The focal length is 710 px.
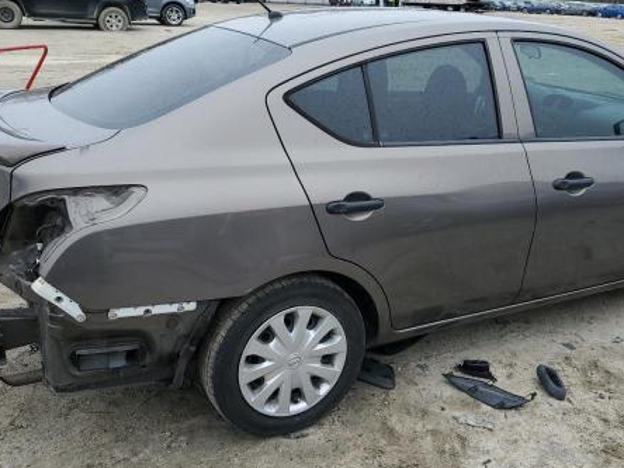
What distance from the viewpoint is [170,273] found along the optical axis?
250cm

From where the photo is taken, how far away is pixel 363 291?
2.98 metres

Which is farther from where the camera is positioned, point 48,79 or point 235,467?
point 48,79

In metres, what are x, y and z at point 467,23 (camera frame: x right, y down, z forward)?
(0.72, -0.98, 3.23)

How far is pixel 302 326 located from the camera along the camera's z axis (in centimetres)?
281

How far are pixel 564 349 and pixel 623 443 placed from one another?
0.79 m

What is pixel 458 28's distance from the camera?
125 inches

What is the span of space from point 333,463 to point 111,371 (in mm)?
922

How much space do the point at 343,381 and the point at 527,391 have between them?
0.92 metres

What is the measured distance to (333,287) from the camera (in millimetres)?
2835

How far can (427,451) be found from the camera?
2864 mm

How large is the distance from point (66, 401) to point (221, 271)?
1.17m

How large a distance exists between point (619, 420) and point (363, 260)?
1.37 meters

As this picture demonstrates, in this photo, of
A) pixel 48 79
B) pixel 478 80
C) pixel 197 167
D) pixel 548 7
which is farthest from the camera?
pixel 548 7

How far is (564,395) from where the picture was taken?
3239mm

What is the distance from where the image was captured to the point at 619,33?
29.7 meters

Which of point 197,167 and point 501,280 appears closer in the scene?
point 197,167

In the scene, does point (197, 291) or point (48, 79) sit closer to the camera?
point (197, 291)

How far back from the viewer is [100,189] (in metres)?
2.44

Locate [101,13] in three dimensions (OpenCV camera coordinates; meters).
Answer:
(-5.85, -6.17, 20.19)

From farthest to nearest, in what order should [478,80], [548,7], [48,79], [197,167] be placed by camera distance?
[548,7], [48,79], [478,80], [197,167]

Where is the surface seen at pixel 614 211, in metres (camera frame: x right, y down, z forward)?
(1.51, -0.11, 3.44)

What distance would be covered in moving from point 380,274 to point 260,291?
52 centimetres
